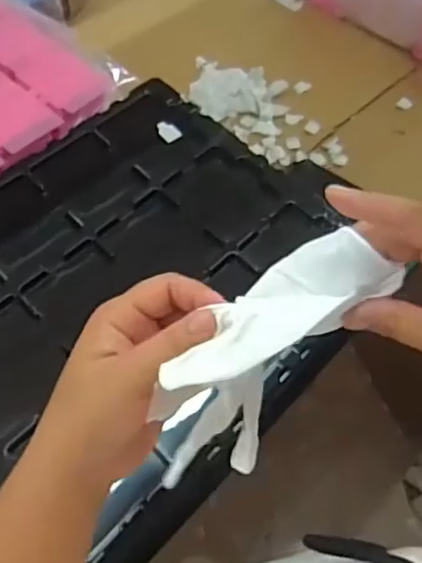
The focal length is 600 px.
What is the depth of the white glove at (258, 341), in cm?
31.4
